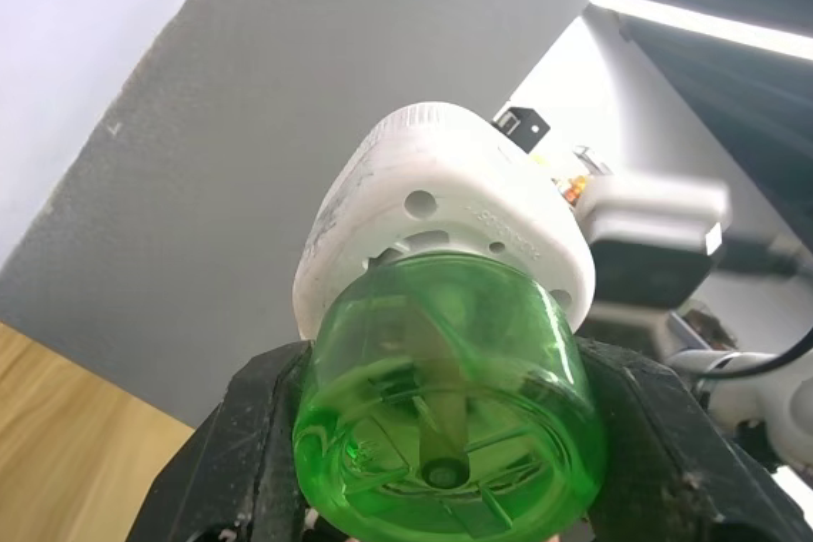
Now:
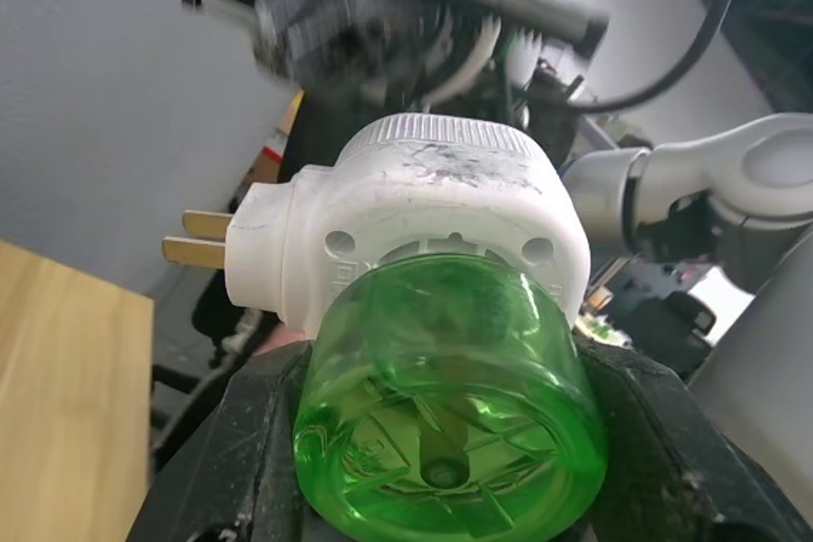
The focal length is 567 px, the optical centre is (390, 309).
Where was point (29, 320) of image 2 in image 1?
[111, 456]
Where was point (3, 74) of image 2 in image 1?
[131, 233]
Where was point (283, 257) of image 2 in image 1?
hidden
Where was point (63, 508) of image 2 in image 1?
out of view
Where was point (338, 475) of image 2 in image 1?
on the gripper
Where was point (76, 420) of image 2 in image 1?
out of view
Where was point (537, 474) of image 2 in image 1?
on the gripper
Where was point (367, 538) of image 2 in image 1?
on the gripper
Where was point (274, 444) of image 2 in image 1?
on the gripper
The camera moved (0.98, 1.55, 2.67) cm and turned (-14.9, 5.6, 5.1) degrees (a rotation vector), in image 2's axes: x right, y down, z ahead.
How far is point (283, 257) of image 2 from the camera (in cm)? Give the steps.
Same point in image 1: hidden, so can't triangulate
Estimated depth ≈ 11.7 cm
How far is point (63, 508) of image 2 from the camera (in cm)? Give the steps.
Same point in image 1: out of view, so can't triangulate
Estimated depth ≈ 33.4 cm
